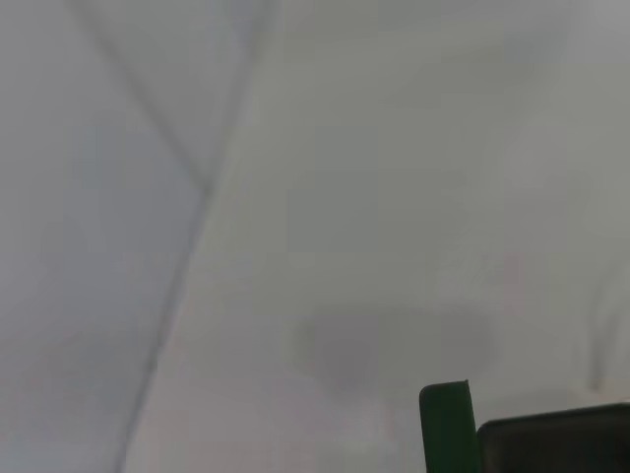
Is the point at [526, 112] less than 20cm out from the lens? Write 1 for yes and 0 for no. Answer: 0
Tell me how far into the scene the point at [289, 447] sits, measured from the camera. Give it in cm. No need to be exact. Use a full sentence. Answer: From the viewpoint of this photo, the point at [289, 447] is 33cm away.
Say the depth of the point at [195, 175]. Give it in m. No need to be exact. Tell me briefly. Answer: The depth of the point at [195, 175] is 0.42m.
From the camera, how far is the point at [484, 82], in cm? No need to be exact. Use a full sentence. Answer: From where the picture was taken, the point at [484, 82] is about 44cm away.
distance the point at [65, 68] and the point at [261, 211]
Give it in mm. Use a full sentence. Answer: The Euclidean distance from the point at [65, 68] to the point at [261, 211] measures 174mm.
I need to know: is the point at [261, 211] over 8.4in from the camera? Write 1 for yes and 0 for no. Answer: 1
